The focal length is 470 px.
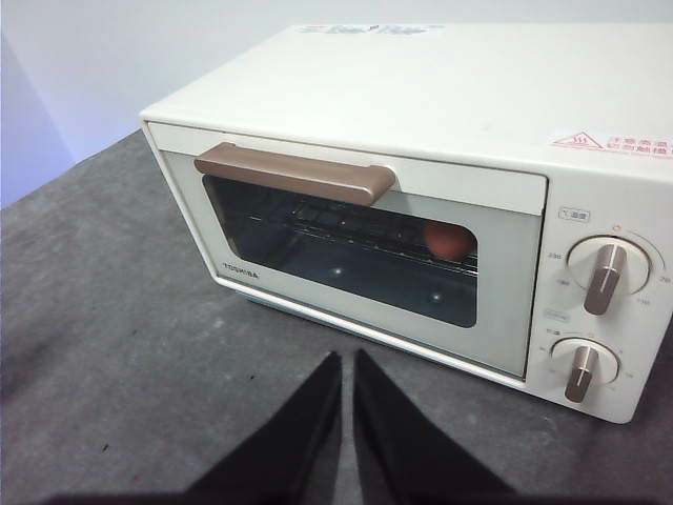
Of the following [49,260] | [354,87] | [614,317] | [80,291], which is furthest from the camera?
[49,260]

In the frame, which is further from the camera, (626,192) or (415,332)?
(415,332)

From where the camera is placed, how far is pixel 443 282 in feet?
1.398

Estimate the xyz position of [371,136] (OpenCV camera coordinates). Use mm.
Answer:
(15, -65, 268)

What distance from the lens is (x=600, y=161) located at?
0.212m

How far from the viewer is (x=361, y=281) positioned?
446 mm

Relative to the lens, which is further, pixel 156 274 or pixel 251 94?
pixel 156 274

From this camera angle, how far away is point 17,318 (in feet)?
1.692

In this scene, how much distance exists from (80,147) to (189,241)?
832 mm

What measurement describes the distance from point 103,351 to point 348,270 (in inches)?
9.72

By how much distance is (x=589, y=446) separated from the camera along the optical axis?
31.8cm

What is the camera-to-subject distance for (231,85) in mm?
368

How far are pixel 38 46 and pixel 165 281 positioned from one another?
84.6cm

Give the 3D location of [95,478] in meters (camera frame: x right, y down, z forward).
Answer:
(-0.187, 0.170, 0.356)

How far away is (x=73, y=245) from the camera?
61.1 cm

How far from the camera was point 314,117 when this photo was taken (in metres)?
0.300

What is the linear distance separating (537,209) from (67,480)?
0.381 metres

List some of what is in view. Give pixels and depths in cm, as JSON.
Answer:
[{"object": "bar handle", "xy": [296, 174], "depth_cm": 27.2}, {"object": "toaster oven", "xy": [421, 126], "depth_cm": 26.6}]
